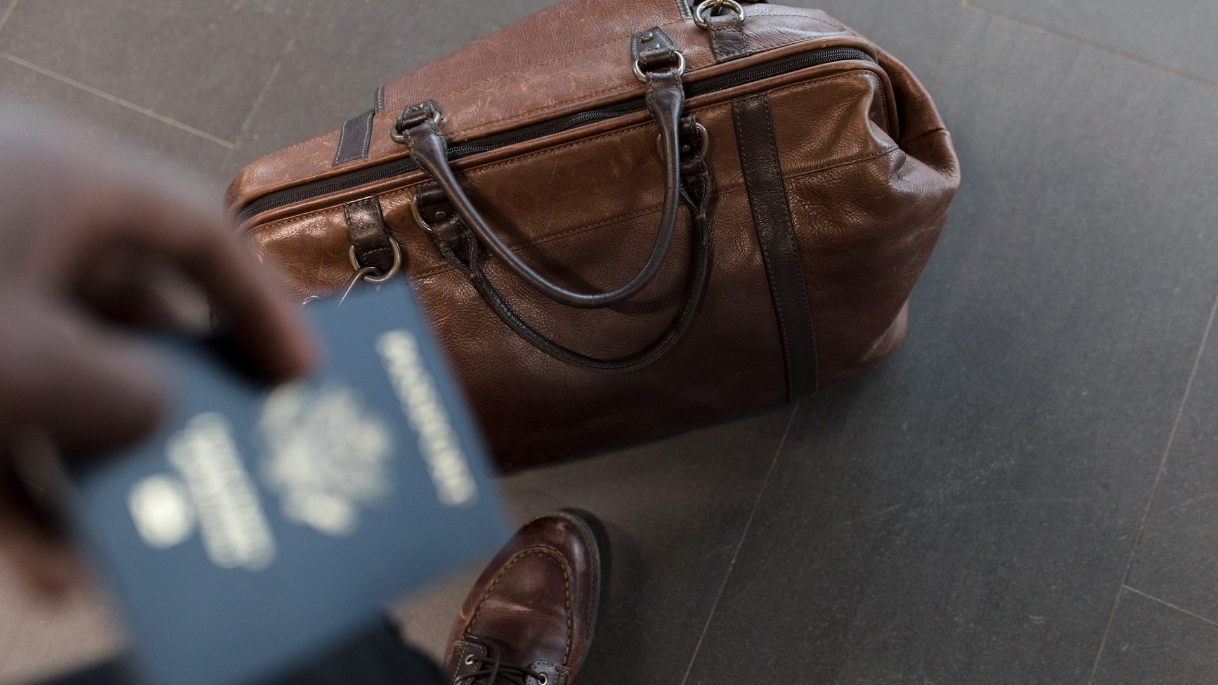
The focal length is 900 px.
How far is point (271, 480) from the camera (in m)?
0.24
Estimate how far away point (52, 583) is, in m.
0.22
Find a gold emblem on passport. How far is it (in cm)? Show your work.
Location: (324, 456)
Edges: (296, 385), (353, 530)
Size in the image = sqrt((353 - 296)**2 + (530 - 385)**2) = 156 px
Actual size ~ 4.2 cm
Depth = focal length * actual size / size in the image = 900 * 4.2 / 156 = 24.2 cm
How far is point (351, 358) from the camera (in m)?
0.25
